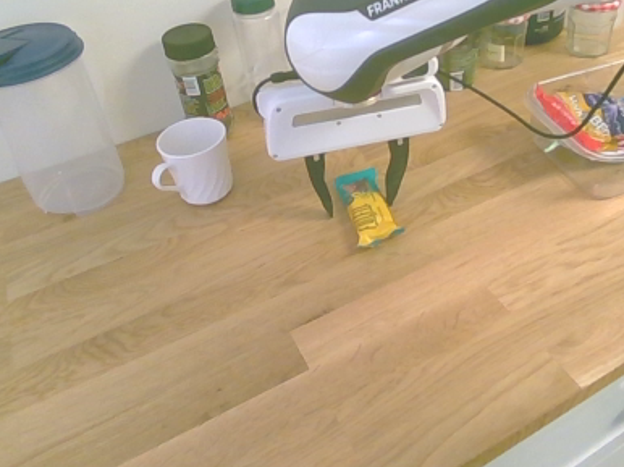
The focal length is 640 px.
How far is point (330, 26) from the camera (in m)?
0.467
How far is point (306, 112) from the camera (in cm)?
66.0
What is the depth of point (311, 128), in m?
0.669
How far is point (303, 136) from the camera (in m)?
0.672
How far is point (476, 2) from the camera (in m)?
0.397
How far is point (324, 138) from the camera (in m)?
0.680
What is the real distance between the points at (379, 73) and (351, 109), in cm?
20.5
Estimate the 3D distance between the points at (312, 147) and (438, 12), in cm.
30.3
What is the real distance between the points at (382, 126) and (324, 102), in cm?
7.4
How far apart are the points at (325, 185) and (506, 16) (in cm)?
37.8
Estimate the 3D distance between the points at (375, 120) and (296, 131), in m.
0.086
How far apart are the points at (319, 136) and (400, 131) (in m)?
0.090
